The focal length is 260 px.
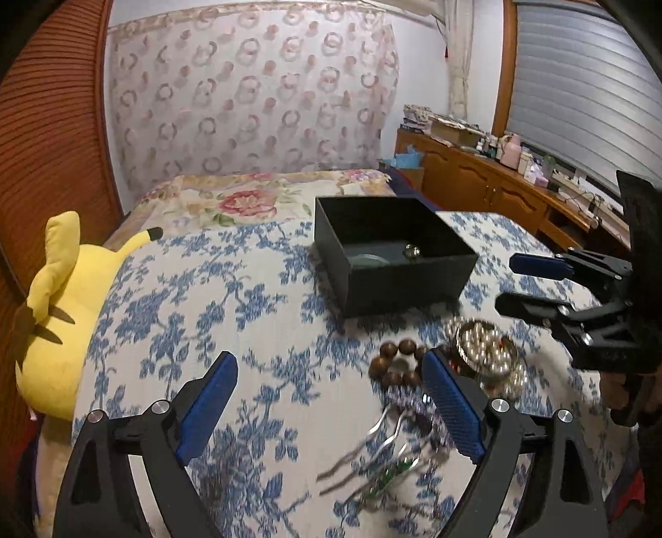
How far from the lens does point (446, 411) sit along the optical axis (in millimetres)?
82

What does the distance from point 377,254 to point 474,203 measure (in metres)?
1.495

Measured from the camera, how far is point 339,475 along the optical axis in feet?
0.386

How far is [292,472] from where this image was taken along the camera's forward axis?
4.61 inches

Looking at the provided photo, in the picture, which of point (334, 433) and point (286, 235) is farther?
point (286, 235)

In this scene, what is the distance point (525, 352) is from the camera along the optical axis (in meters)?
0.193

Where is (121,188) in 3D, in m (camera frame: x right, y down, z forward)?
(-1.721, -0.697, 1.543)

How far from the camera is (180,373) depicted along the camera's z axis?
16.1cm

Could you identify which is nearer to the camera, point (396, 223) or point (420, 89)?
point (396, 223)

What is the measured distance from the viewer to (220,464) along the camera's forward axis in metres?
0.114

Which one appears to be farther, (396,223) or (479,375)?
(396,223)

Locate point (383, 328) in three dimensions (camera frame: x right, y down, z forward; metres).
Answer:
(0.044, 0.050, 0.213)

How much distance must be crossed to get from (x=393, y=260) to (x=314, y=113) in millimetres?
1956

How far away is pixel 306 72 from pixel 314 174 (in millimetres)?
1024

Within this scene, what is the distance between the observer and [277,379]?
169 mm

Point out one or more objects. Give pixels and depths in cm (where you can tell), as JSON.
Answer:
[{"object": "blue-and-white floral cloth-covered tabletop", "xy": [230, 291], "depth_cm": 23.5}, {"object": "brown wooden bead bracelet", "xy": [396, 360]}, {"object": "open black square box", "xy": [398, 253], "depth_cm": 30.1}]

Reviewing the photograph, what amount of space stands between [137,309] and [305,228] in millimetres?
223

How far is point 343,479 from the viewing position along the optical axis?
4.56 inches
